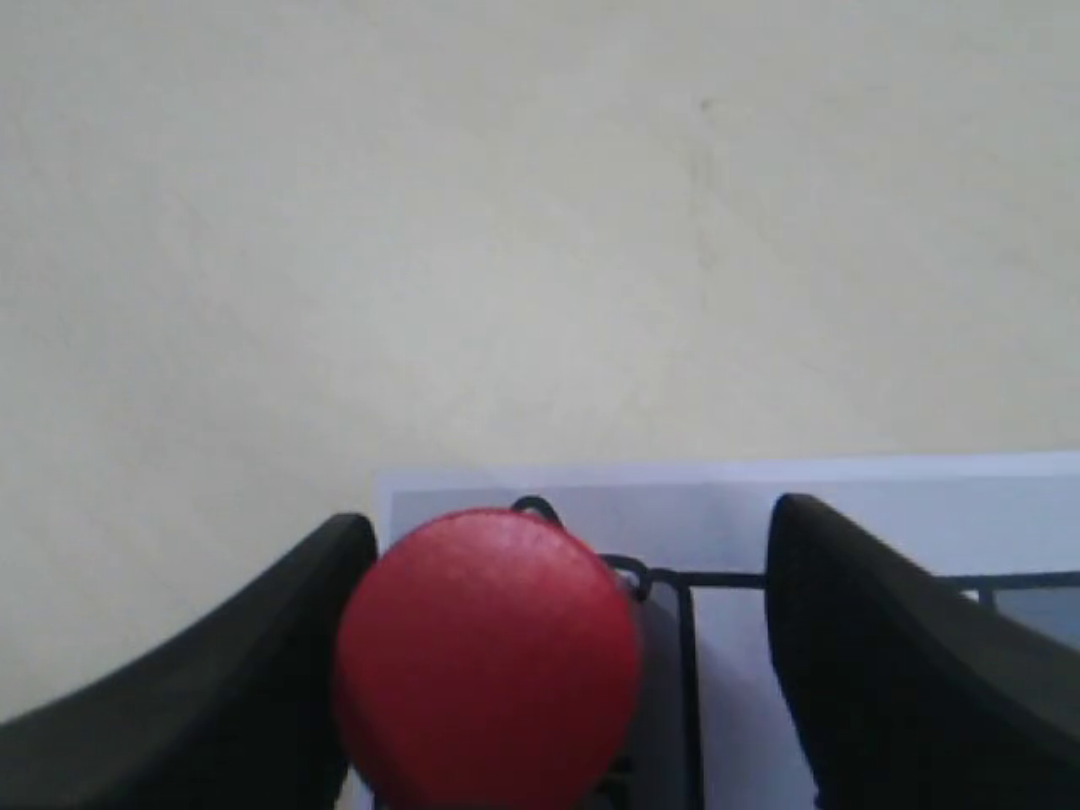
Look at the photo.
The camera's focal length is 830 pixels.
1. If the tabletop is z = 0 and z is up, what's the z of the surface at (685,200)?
Its height is 0.0 inches.
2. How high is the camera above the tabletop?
The camera is at 5.9 inches.
